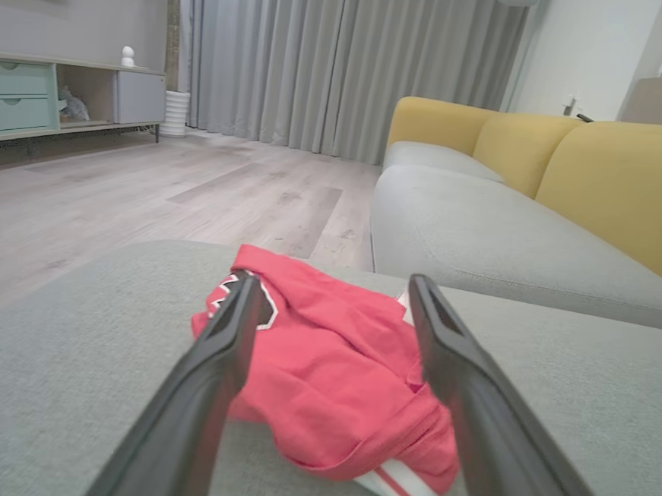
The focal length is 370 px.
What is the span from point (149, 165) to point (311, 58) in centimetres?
197.9

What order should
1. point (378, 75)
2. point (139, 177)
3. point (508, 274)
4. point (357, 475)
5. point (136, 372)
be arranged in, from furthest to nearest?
1. point (378, 75)
2. point (139, 177)
3. point (508, 274)
4. point (136, 372)
5. point (357, 475)

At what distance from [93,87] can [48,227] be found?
143.0 centimetres

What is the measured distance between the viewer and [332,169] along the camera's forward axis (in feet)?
9.91

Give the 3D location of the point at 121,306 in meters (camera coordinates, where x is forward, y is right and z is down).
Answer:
(0.314, -0.178, 0.050)

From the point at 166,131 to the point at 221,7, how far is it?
1328mm

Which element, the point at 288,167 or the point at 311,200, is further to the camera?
the point at 288,167

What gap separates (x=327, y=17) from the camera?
10.774ft

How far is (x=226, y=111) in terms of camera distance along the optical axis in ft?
11.94

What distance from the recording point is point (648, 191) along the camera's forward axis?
936 mm

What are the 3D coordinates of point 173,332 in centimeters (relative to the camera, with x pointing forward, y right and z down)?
(28.9, -12.3, 6.6)

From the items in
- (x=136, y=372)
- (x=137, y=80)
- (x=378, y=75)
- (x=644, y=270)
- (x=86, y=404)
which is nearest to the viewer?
(x=86, y=404)

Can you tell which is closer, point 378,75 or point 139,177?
point 139,177

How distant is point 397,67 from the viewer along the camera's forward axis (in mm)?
3356

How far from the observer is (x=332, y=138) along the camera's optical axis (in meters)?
3.63

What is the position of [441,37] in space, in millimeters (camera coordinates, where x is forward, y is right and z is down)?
(3234, 960, -1833)

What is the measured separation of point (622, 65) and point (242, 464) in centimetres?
220.5

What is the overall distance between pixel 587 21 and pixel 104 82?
281.1 centimetres

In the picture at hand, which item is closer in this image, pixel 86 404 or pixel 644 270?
pixel 86 404

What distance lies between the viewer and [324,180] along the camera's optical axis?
2.60 meters

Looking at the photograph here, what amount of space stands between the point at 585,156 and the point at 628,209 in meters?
0.36

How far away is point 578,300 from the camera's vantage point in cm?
62.8

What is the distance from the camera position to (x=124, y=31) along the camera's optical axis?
2.62m
